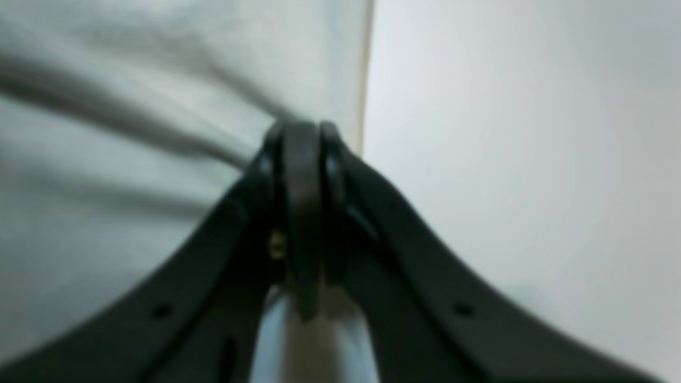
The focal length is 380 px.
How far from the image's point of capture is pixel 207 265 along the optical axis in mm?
67

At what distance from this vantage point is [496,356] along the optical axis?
0.051 m

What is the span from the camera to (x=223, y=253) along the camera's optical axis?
70 millimetres

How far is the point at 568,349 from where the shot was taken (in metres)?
0.054

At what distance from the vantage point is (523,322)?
5.8 centimetres

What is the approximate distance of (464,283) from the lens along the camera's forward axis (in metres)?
0.066

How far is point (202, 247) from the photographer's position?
0.072m

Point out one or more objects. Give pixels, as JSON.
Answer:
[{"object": "fabric", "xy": [112, 67]}]

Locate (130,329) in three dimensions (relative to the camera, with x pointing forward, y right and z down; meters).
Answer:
(0.053, -0.030, 0.020)

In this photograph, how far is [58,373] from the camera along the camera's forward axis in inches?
1.77
